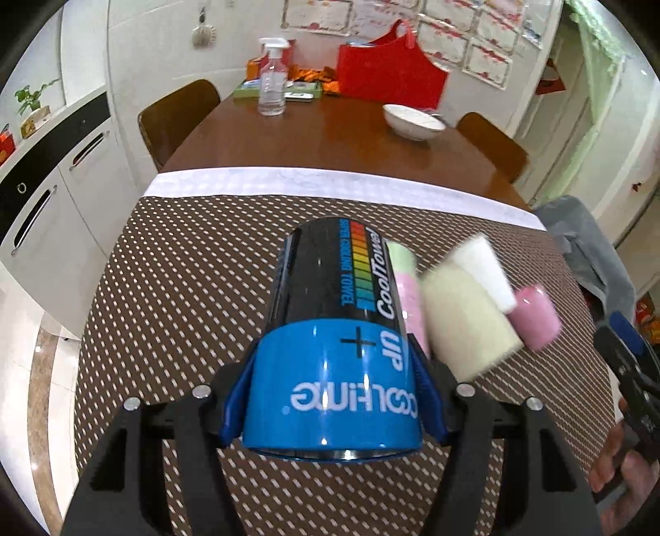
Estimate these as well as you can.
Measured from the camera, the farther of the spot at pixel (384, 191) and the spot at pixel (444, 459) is the spot at pixel (384, 191).
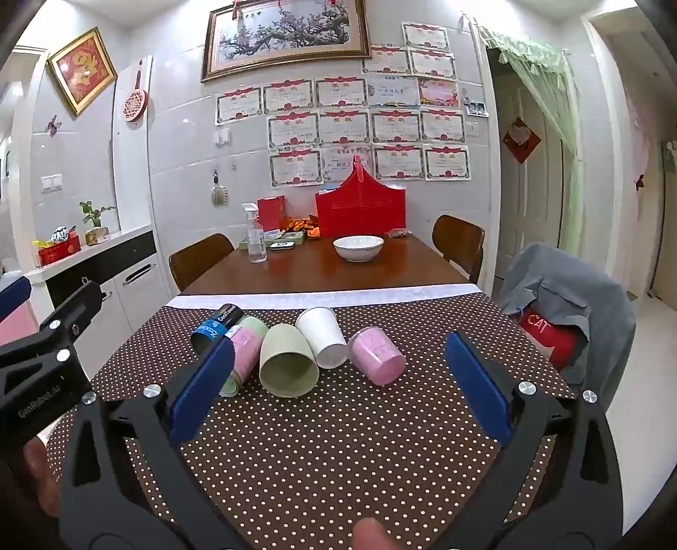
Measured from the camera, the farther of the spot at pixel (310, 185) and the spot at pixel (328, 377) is the spot at pixel (310, 185).
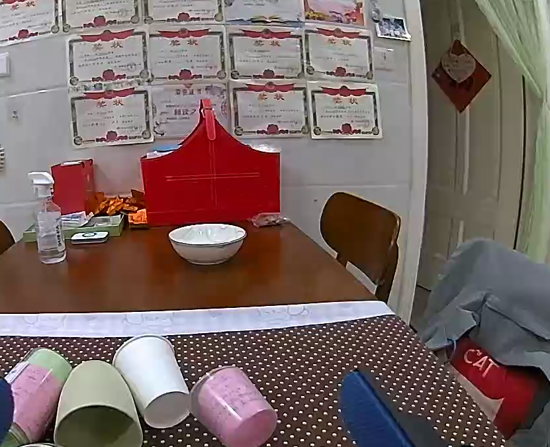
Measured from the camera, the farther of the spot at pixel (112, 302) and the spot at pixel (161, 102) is the spot at pixel (161, 102).
